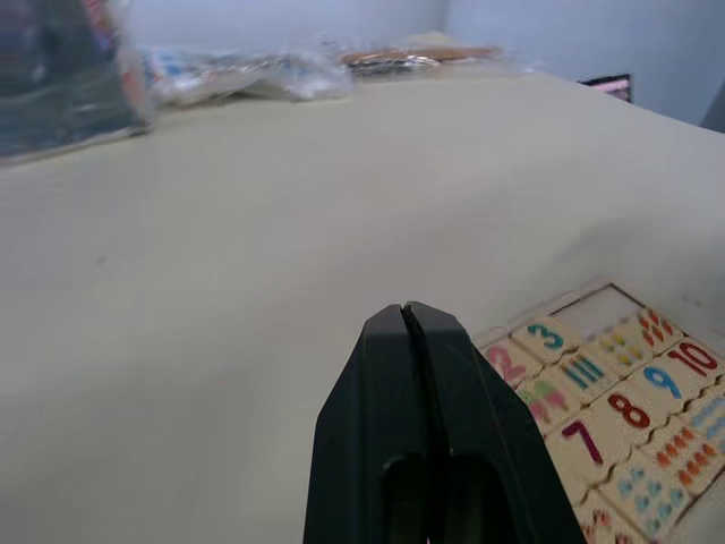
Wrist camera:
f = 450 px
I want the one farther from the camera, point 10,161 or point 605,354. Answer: point 10,161
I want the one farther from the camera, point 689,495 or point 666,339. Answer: point 666,339
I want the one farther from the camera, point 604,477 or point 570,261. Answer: point 570,261
